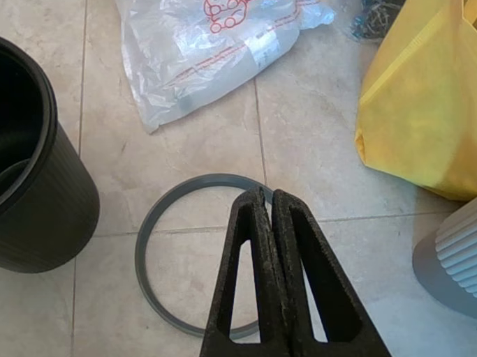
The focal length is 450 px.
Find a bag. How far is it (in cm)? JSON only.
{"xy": [212, 19], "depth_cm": 70.2}
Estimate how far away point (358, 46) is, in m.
0.775
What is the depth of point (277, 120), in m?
0.739
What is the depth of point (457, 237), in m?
0.540
